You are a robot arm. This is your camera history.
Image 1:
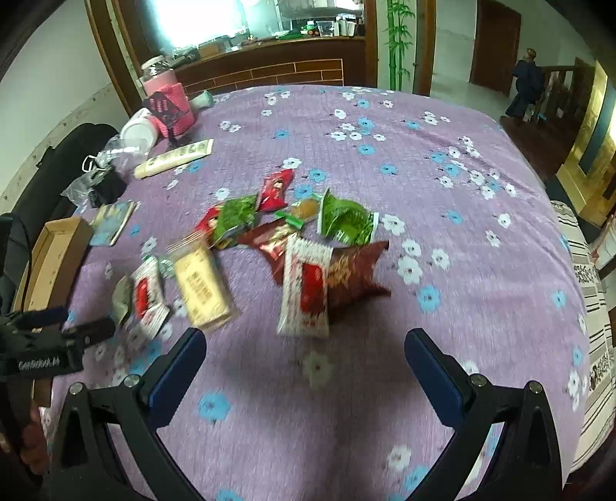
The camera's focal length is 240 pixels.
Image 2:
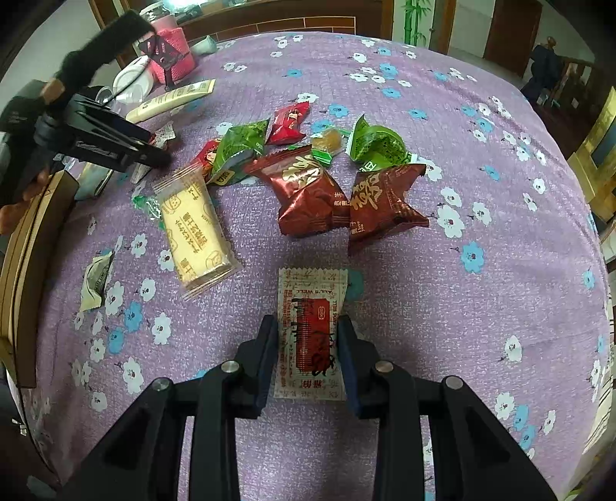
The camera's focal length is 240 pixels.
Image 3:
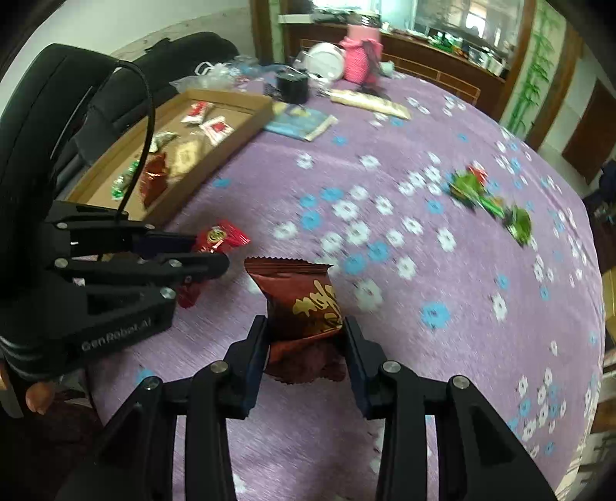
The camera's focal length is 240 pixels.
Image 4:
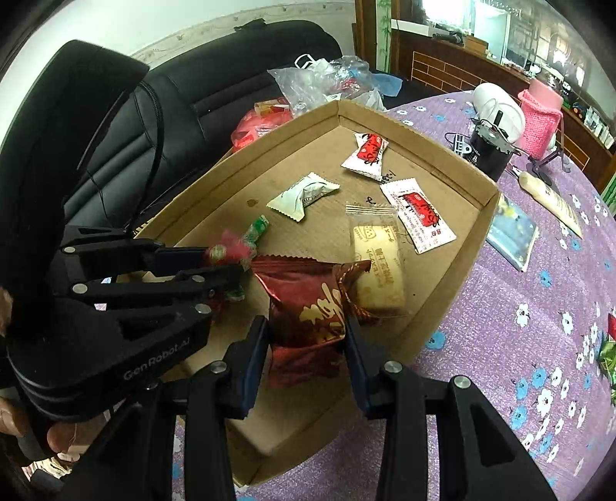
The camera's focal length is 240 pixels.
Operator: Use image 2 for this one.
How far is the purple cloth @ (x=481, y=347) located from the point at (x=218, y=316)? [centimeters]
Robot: 16.2 cm
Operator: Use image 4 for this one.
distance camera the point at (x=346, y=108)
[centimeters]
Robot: 22.5 cm
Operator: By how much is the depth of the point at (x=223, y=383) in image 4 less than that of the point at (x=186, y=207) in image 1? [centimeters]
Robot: 18.4 cm
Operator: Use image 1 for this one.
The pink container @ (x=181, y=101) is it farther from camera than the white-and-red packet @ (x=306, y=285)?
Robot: Yes
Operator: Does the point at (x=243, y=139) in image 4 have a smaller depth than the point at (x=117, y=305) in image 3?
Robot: No
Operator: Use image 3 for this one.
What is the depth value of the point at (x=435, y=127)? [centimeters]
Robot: 31.8 cm
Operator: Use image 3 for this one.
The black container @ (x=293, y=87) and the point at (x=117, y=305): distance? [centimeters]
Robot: 38.3 cm
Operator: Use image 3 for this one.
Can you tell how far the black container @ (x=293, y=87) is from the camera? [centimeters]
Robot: 30.8 cm
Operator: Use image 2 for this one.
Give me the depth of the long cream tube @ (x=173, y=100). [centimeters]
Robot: 22.9 cm
